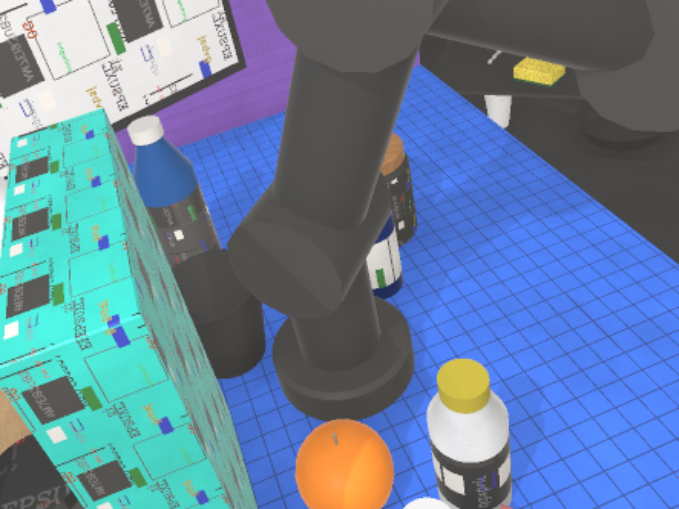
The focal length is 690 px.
Operator: Give the depth of the box at pixel (127, 391) relative to the camera.
Robot: About 271 millimeters.
Operator: Depth to the surface at (653, 365), please.
Robot: The depth is 547 millimeters.
Operator: Need the camera-distance difference: the surface at (624, 258) minus the surface at (425, 460).
Robot: 118 millimeters, approximately.
Operator: Does the surface at (111, 48) appear closer to the camera than the surface at (147, 315) in this picture?
Robot: No.
Operator: What's the difference between how far the surface at (256, 474) is and how far the surface at (149, 295) is from the camera?
Robot: Just about 230 millimeters.
Operator: For the log: distance between the surface at (147, 315) and the box at pixel (127, 391)?
Robot: Approximately 30 millimeters.
